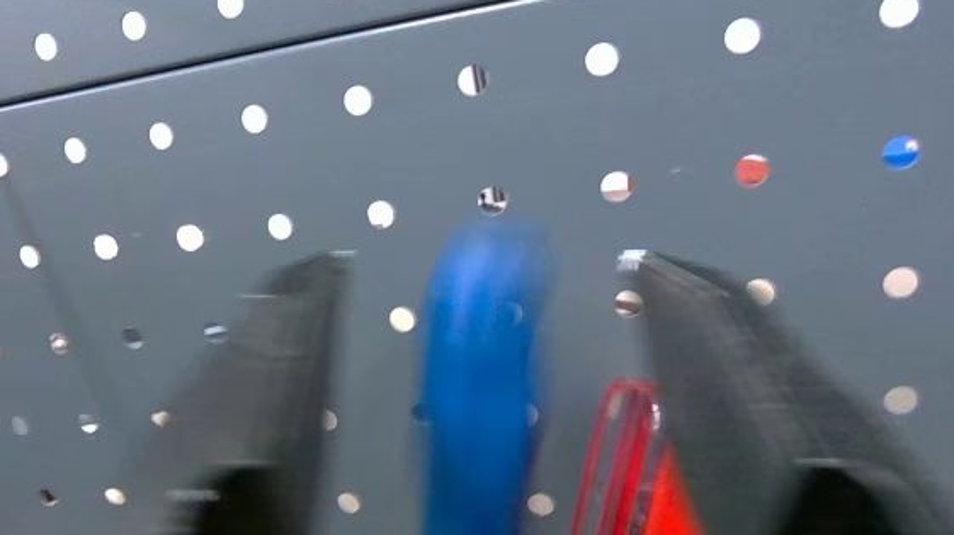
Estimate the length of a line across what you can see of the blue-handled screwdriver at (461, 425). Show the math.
Real size ≈ 1.7 cm
Edge pixels: (421, 423), (537, 429)
Apparent size = sqrt((537 - 421)^2 + (429 - 423)^2) = 116 px
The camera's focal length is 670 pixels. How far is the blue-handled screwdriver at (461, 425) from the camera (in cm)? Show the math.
Distance = focal length * real size / apparent size = 670 * 1.7 / 116 = 9.8 cm
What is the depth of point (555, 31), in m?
0.135
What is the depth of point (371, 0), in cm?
14.4
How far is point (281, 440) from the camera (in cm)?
6.6
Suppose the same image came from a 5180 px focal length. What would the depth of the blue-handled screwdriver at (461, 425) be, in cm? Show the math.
Distance = focal length * real size / apparent size = 5180 * 1.7 / 116 = 75.9 cm
